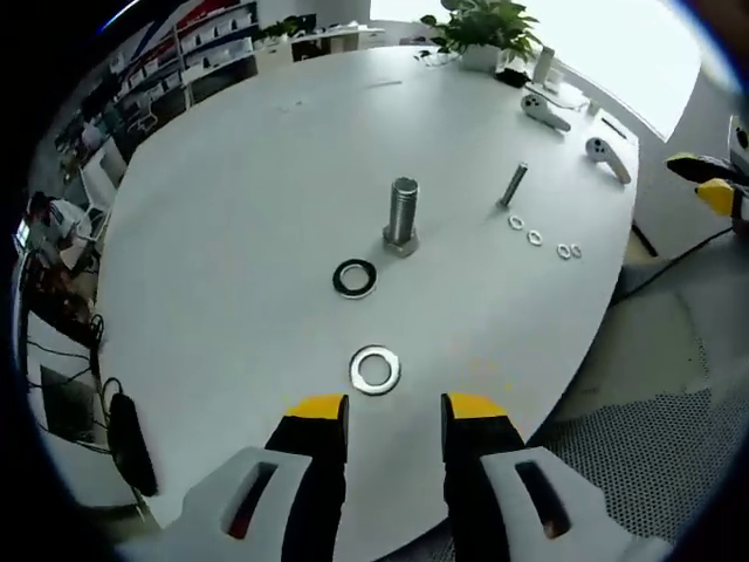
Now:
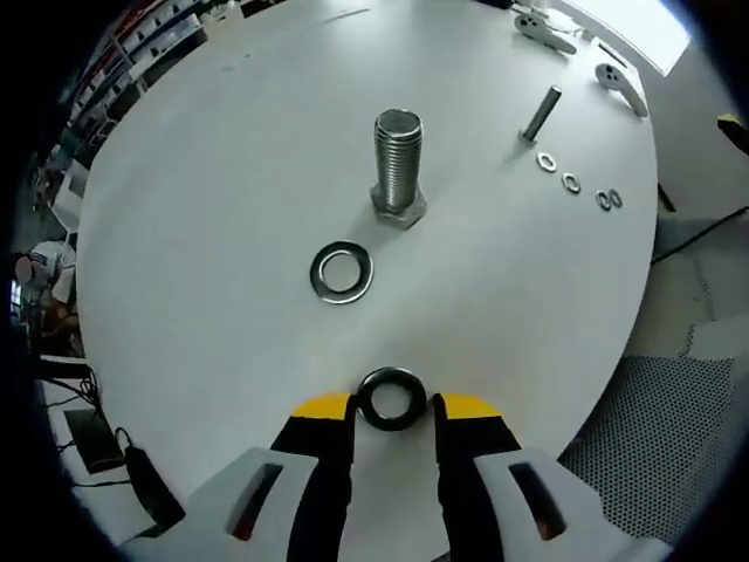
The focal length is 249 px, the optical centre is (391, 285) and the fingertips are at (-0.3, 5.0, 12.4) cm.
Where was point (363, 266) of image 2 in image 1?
[371, 276]
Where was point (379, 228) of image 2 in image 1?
[385, 254]
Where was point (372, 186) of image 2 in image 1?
[385, 226]
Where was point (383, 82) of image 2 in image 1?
[407, 145]
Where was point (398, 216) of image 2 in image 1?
[399, 247]
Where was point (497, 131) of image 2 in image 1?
[481, 197]
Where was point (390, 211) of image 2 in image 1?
[395, 243]
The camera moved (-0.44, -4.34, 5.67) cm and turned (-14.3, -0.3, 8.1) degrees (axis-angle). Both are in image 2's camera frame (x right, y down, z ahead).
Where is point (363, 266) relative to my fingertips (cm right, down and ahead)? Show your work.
Match in image 1: (371, 276)
Lens distortion: small
With the camera's turn undone = (371, 276) rotated by (14.3, 0.3, -8.1) degrees = (366, 215)
Disparity in y = 215 − 266 = -51 px
Pixels from centre = 215 − 285 = -70 px
Depth = (focal length × move down − pixels from centre × move ahead) / disparity = (249 × (-4.34) − (-70) × 5.67) / (-51) = (-1080.66 − (-396.9)) / (-51) = -683.76 / (-51) = 13.4 cm
Right of the camera = (x − centre x) × depth / focal length = (363 − 391) × 13.4 / 249 = -1.5 cm
Down from the camera = (y − centre y) × depth / focal length = (266 − 285) × 13.4 / 249 = -1.0 cm
Offset = (right, down, depth) − fingertips = (-1.5, -1.0, 13.4) − (-0.3, 5.0, 12.4) = (-1.2, -6.0, 1.0) cm
Between the fingers? no
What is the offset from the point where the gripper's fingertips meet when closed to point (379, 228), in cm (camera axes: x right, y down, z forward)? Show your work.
Match in image 1: (385, 254)
Lens distortion: small
With the camera's turn undone = (385, 254) rotated by (14.3, 0.3, -8.1) degrees = (377, 189)
Disparity in y = 189 − 228 = -39 px
Pixels from centre = 189 − 285 = -96 px
Depth = (focal length × move down − pixels from centre × move ahead) / disparity = (249 × (-4.34) − (-96) × 5.67) / (-39) = (-1080.66 − (-544.32)) / (-39) = -536.34 / (-39) = 13.8 cm
Right of the camera = (x − centre x) × depth / focal length = (379 − 391) × 13.8 / 249 = -0.7 cm
Down from the camera = (y − centre y) × depth / focal length = (228 − 285) × 13.8 / 249 = -3.2 cm
Offset = (right, down, depth) − fingertips = (-0.7, -3.2, 13.8) − (-0.3, 5.0, 12.4) = (-0.4, -8.2, 1.4) cm
Between the fingers? no
